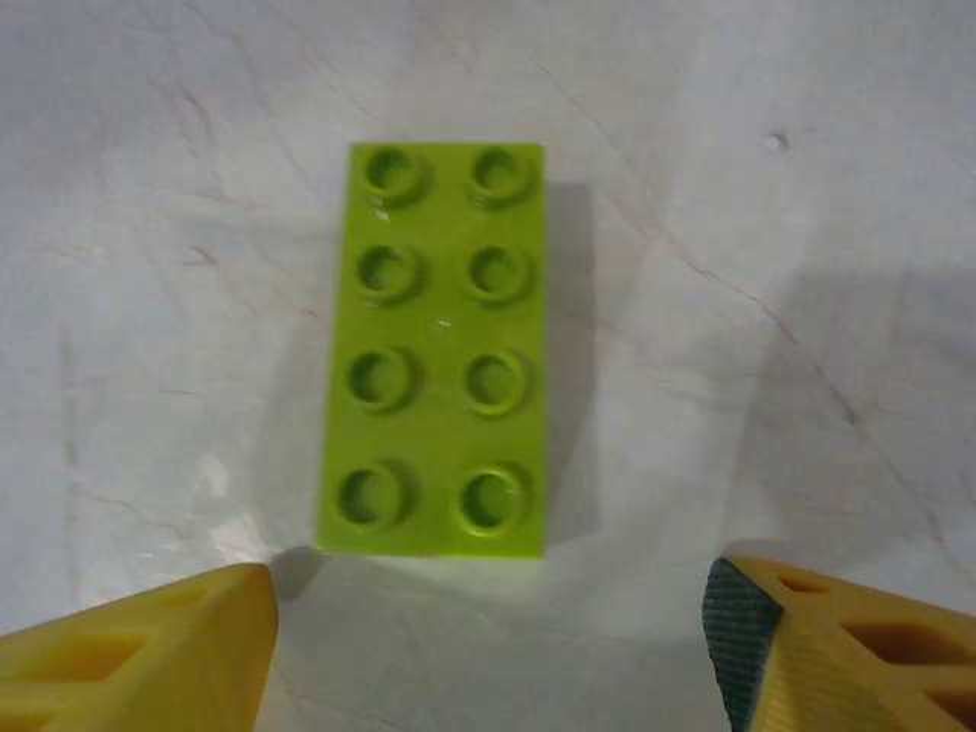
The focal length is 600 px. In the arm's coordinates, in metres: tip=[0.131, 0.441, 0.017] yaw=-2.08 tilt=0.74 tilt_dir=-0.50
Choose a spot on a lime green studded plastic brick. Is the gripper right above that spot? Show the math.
Lime green studded plastic brick: pixel (435, 426)
Spot straight below the gripper: (490, 592)
Offset right in the picture ≈ -0.006 m
Offset up in the picture ≈ 0.024 m
Picture right, in the arm's axes = (cos(yaw), sin(yaw)) = (cos(-2.08), sin(-2.08)) = (-0.487, -0.873)
Picture up, in the arm's axes = (-sin(yaw), cos(yaw)) = (0.873, -0.487)
Move = offset right × picture right + offset up × picture up = -0.006 × (-0.487, -0.873) + 0.024 × (0.873, -0.487) = (0.024, -0.006) m
New position = tip + move = (0.131, 0.441) + (0.024, -0.006) = (0.155, 0.435) m
Distance to move = √(0.024² + (-0.006)²) = 0.025 m
Lined up (within 0.02 m)? 0.025 ≥ 0.02, so no
